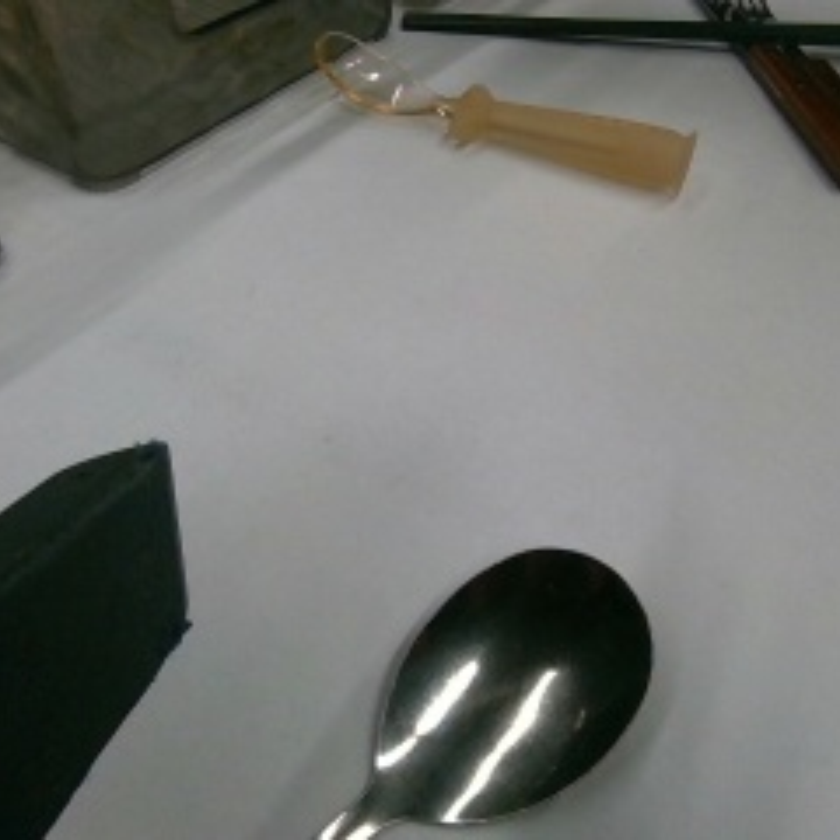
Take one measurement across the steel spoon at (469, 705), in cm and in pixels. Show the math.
Real size ≈ 3.4 cm
Edge pixels: (407, 643), (556, 792)
Size in the image = √((556 - 407)² + (792 - 643)²) = 211 px
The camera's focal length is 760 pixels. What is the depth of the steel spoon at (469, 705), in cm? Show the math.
Depth = focal length × real size / size in the image = 760 × 3.4 / 211 = 12.2 cm
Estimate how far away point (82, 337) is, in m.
0.18
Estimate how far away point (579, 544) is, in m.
0.16
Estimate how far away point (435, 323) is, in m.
0.20
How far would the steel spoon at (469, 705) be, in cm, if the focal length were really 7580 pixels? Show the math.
Depth = focal length × real size / size in the image = 7580 × 3.4 / 211 = 122.1 cm
